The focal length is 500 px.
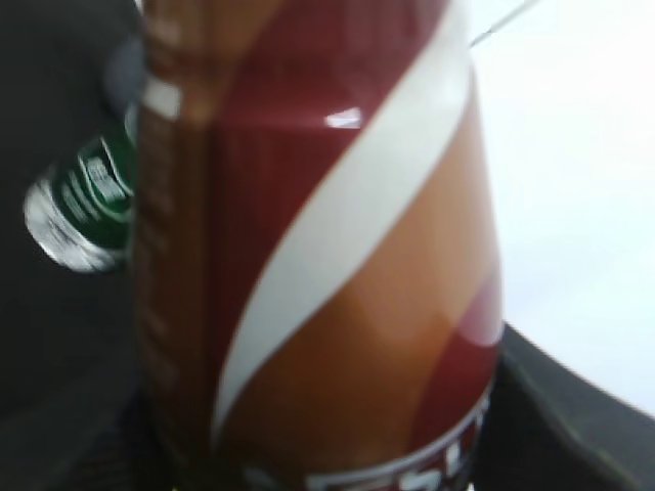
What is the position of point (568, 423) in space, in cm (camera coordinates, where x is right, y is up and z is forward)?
(3.1, -2.6, 6.6)

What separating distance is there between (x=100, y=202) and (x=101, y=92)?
16.6 cm

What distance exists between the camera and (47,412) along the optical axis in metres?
0.068

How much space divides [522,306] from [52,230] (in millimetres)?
340

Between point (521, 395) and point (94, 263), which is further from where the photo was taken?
point (94, 263)

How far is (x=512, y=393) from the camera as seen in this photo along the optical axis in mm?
77

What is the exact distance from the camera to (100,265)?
0.868 feet

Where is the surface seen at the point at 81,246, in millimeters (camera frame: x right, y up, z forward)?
(-125, -10, 255)

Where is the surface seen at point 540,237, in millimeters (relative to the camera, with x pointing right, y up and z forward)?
(172, -9, 411)

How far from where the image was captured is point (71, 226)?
0.251 m

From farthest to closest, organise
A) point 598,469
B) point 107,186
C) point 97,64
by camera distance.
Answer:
point 97,64
point 107,186
point 598,469

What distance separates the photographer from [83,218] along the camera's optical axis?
0.248 metres

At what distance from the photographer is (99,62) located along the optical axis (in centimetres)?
39.6

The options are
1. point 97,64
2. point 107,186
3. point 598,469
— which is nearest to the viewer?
point 598,469

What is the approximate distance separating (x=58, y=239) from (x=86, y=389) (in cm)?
20.5

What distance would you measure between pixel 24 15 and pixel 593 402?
1.328 ft

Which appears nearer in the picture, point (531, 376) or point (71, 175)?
point (531, 376)

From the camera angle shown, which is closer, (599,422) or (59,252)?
(599,422)

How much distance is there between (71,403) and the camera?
0.070 metres

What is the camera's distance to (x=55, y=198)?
0.251m

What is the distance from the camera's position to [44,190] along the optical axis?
10.07 inches

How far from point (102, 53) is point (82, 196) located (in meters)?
0.218

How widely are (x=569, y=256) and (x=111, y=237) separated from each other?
33.8 cm
